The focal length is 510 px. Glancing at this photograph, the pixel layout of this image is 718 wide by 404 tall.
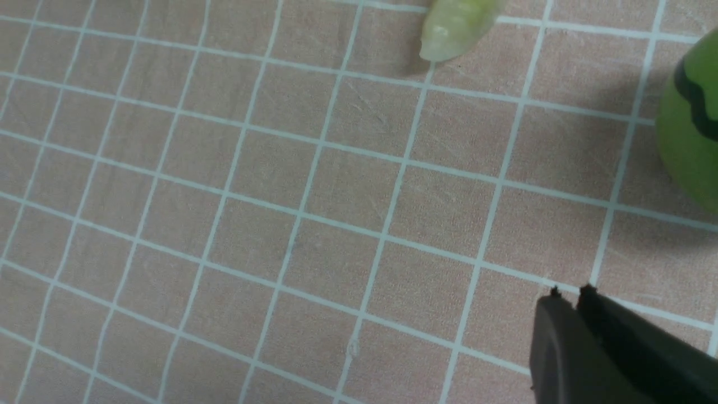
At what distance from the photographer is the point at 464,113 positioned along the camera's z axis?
264 mm

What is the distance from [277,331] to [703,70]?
225 mm

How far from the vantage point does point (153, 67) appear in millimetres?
338

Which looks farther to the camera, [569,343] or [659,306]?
[659,306]

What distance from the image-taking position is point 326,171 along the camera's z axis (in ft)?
0.93

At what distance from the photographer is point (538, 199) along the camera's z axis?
0.803ft

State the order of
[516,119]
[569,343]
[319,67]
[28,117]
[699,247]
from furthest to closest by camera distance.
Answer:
[28,117] → [319,67] → [516,119] → [699,247] → [569,343]

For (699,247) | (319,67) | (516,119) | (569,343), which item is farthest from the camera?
(319,67)

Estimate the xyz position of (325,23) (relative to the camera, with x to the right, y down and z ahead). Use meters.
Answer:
(-0.026, -0.111, 0.301)

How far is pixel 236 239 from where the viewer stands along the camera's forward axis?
0.30 m

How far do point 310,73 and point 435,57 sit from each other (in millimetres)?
80

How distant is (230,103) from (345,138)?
81 millimetres

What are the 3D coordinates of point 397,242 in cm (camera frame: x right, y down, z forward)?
(1.4, 1.6, 26.3)

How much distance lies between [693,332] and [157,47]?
1.123 ft

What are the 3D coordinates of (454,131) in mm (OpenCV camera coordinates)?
(44, -42, 264)

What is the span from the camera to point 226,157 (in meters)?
0.31

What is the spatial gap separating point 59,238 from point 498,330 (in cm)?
28.9

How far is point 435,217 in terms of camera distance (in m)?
0.26

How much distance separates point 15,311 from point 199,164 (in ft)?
0.55

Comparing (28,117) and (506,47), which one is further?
(28,117)

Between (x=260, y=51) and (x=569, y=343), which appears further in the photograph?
(x=260, y=51)

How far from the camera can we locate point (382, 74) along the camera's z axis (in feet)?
0.93

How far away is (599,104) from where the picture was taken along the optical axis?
0.800 ft
